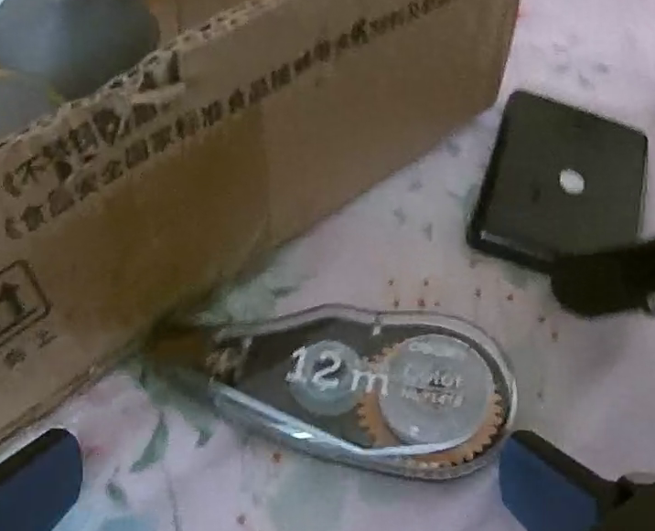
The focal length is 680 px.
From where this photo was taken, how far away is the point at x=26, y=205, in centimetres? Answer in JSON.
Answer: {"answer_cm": 11.0}
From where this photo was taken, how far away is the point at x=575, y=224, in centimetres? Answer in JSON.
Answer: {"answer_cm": 18.6}
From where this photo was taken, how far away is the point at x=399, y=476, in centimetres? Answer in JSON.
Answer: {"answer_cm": 14.8}
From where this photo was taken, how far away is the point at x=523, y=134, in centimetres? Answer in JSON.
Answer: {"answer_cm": 20.6}
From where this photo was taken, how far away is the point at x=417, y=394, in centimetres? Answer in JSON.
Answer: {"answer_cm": 15.1}
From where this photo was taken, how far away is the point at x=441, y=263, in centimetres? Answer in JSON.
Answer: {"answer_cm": 18.6}
